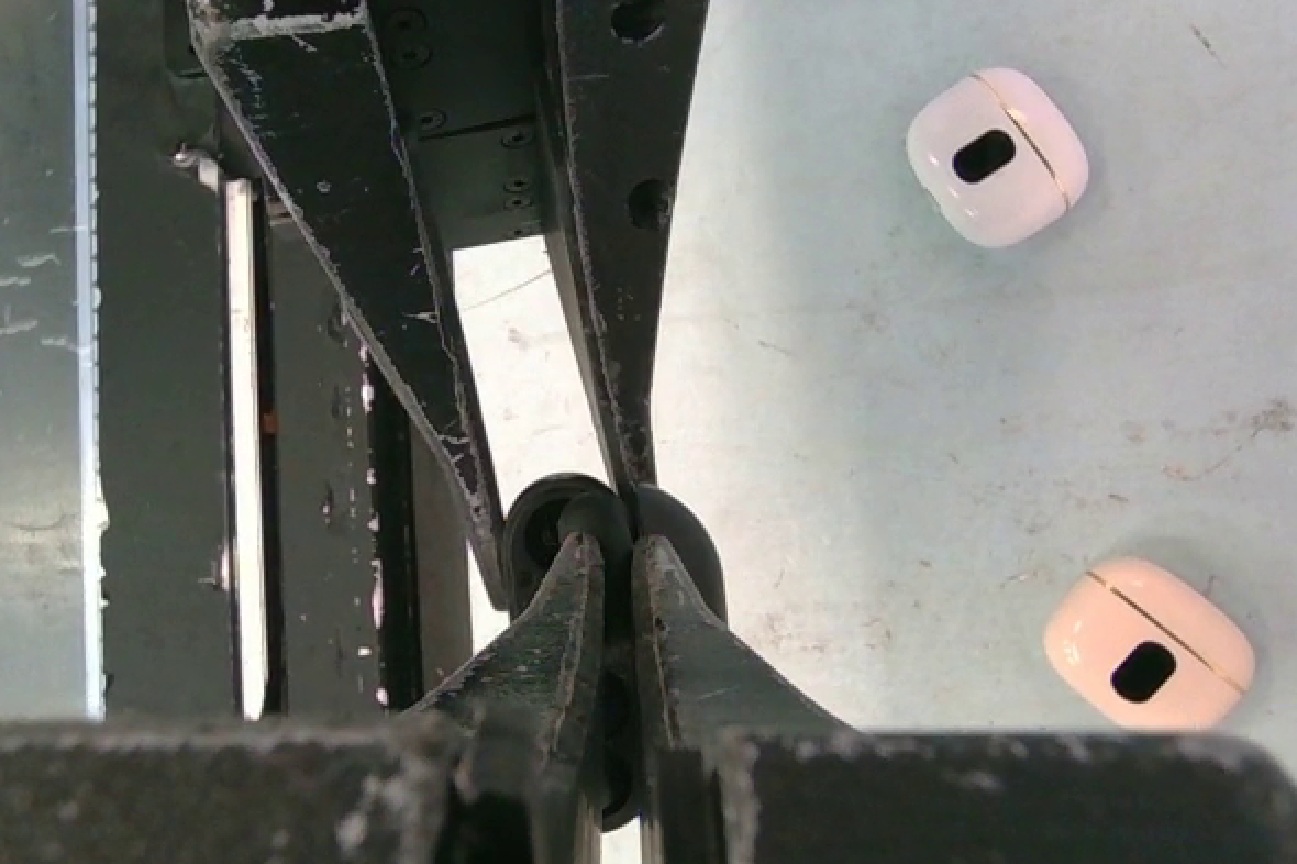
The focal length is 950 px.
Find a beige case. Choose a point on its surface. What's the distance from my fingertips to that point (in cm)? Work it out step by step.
Where the fingertips would meet: pixel (618, 555), depth: about 14.9 cm
Beige case: pixel (1137, 616), depth: about 27.3 cm
Ahead = object depth - fingertip depth = 27.3 - 14.9 = 12.4 cm
Right of the fingertips: about 15.0 cm
Down from the fingertips: about 3.3 cm
Straight-line distance = sqrt(ahead^2 + right^2 + down^2) = sqrt(12.4^2 + 15.0^2 + 3.3^2) = 19.7 cm
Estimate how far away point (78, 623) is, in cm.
37.3
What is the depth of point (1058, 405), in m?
0.303
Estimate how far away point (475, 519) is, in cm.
17.3
